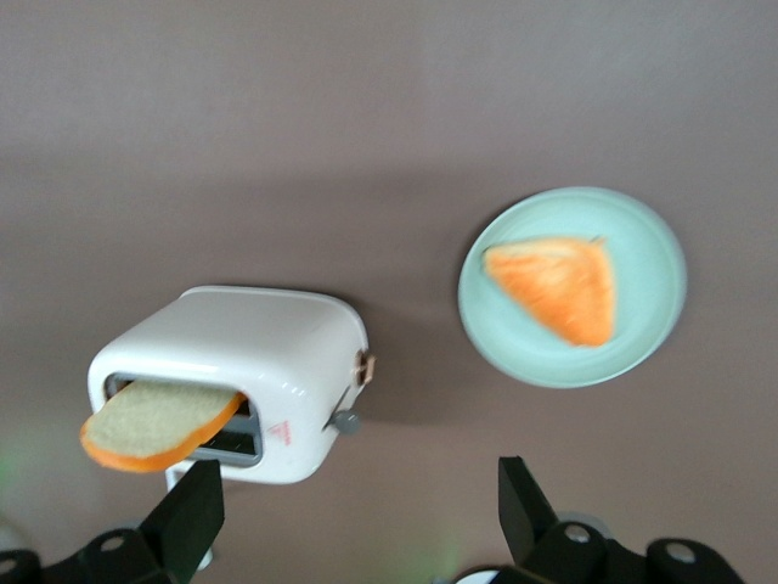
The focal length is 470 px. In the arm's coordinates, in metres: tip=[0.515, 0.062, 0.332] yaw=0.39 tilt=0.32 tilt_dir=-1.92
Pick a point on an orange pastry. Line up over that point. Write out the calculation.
Orange pastry: at (559, 286)
Going straight down, the gripper lands at: (459, 227)
Offset right in the picture ≈ 0.094 m
Offset up in the picture ≈ -0.042 m
Picture right, in the arm's axes = (cos(yaw), sin(yaw)) = (cos(0.39), sin(0.39)) = (0.925, 0.380)
Picture up, in the arm's axes = (-sin(yaw), cos(yaw)) = (-0.380, 0.925)
Move = offset right · picture right + offset up · picture up = 0.094 · (0.925, 0.380) + (-0.042) · (-0.380, 0.925) = (0.103, -0.003) m
Goal = tip + move = (0.515, 0.062) + (0.103, -0.003) = (0.618, 0.059) m
Length of the move = √(0.103² + (-0.003)²) = 0.103 m
Lined up to begin with (within 0.02 m)? 0.103 ≥ 0.02, so no
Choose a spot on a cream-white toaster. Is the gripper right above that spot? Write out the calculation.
Cream-white toaster: at (243, 353)
Going straight down, the gripper lands at: (459, 227)
Offset right in the picture ≈ -0.166 m
Offset up in the picture ≈ -0.081 m
Picture right, in the arm's axes = (cos(yaw), sin(yaw)) = (cos(0.39), sin(0.39)) = (0.925, 0.380)
Picture up, in the arm's axes = (-sin(yaw), cos(yaw)) = (-0.380, 0.925)
Move = offset right · picture right + offset up · picture up = -0.166 · (0.925, 0.380) + (-0.081) · (-0.380, 0.925) = (-0.123, -0.138) m
Goal = tip + move = (0.515, 0.062) + (-0.123, -0.138) = (0.392, -0.076) m
Length of the move = √((-0.123)² + (-0.138)²) = 0.185 m
Lined up (within 0.02 m)? 0.185 ≥ 0.02, so no
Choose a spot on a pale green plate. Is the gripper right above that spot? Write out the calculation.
Pale green plate: at (644, 330)
Going straight down, the gripper lands at: (459, 227)
Offset right in the picture ≈ 0.182 m
Offset up in the picture ≈ -0.094 m
Picture right, in the arm's axes = (cos(yaw), sin(yaw)) = (cos(0.39), sin(0.39)) = (0.925, 0.380)
Picture up, in the arm's axes = (-sin(yaw), cos(yaw)) = (-0.380, 0.925)
Move = offset right · picture right + offset up · picture up = 0.182 · (0.925, 0.380) + (-0.094) · (-0.380, 0.925) = (0.204, -0.018) m
Goal = tip + move = (0.515, 0.062) + (0.204, -0.018) = (0.719, 0.044) m
Length of the move = √(0.204² + (-0.018)²) = 0.205 m
Lined up (within 0.02 m)? 0.205 ≥ 0.02, so no
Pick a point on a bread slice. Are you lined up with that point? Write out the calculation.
Bread slice: at (152, 425)
Going straight down, the gripper lands at: (459, 227)
Offset right in the picture ≈ -0.223 m
Offset up in the picture ≈ -0.122 m
Picture right, in the arm's axes = (cos(yaw), sin(yaw)) = (cos(0.39), sin(0.39)) = (0.925, 0.380)
Picture up, in the arm's axes = (-sin(yaw), cos(yaw)) = (-0.380, 0.925)
Move = offset right · picture right + offset up · picture up = -0.223 · (0.925, 0.380) + (-0.122) · (-0.380, 0.925) = (-0.160, -0.198) m
Goal = tip + move = (0.515, 0.062) + (-0.160, -0.198) = (0.355, -0.136) m
Length of the move = √((-0.160)² + (-0.198)²) = 0.255 m
Lined up (within 0.02 m)? 0.255 ≥ 0.02, so no
